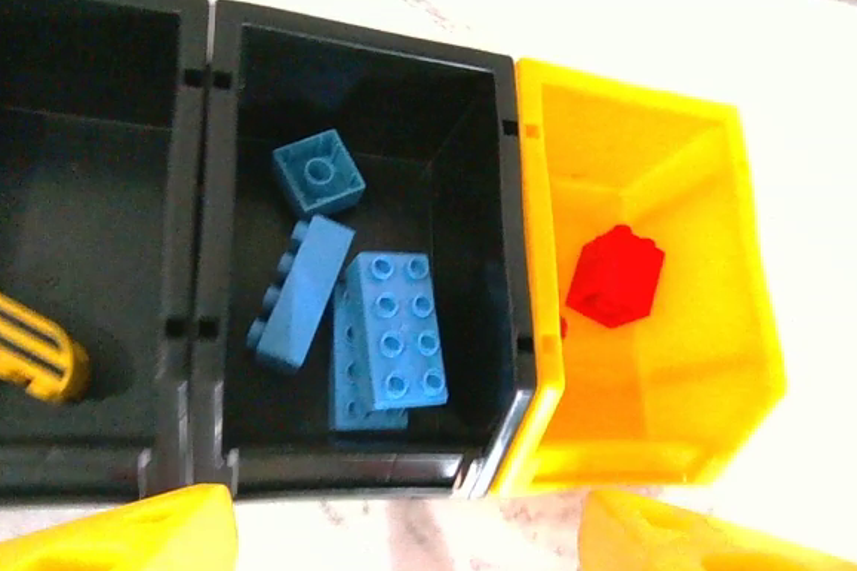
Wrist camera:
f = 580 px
Query: Which side should I shove the red block near (616, 273) from, right or left, so it slides out of the frame across the closer side edge? Format: JSON
Result: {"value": "left"}
Query: Which edge of the photo, left or right, is the yellow bin near (702, 340) farther from? Format: JSON
Result: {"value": "left"}
Query: If the red block near (616, 273) gets towed away from the middle of the image, which side goes last, left or right? Format: JSON
Result: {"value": "left"}
